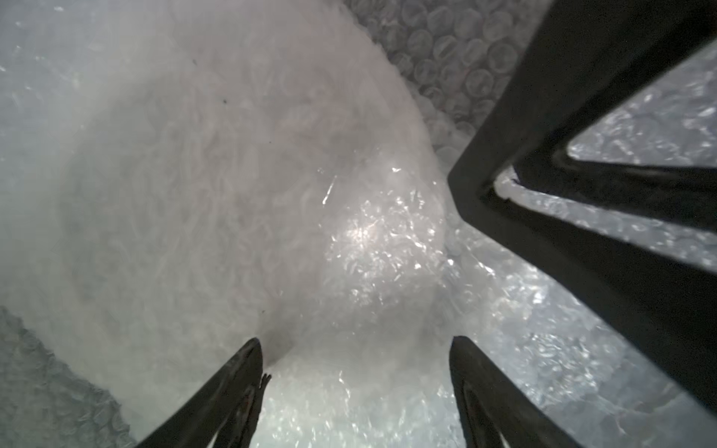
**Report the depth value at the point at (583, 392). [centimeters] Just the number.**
11.2

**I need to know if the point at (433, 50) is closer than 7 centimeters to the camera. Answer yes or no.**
no

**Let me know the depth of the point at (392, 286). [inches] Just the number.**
4.5

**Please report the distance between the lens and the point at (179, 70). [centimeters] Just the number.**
10.9

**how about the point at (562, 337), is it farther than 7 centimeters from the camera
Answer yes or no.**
yes

